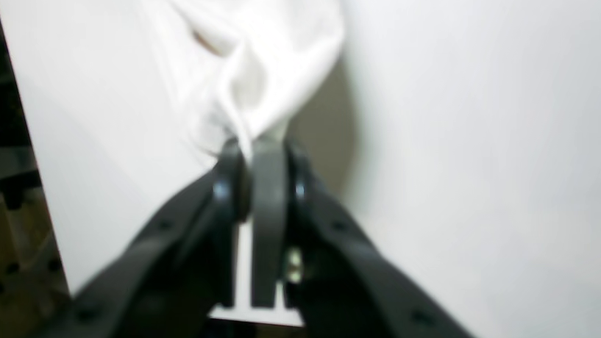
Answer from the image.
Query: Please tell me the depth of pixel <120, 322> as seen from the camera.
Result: 5.8 cm, roughly.
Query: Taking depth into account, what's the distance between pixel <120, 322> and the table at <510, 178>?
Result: Estimated: 17.1 cm.
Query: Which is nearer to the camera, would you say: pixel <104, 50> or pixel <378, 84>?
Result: Pixel <378, 84>, I think.
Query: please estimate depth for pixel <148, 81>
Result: 25.5 cm or so.
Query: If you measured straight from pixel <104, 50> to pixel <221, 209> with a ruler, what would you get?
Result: Approximately 22.8 cm.
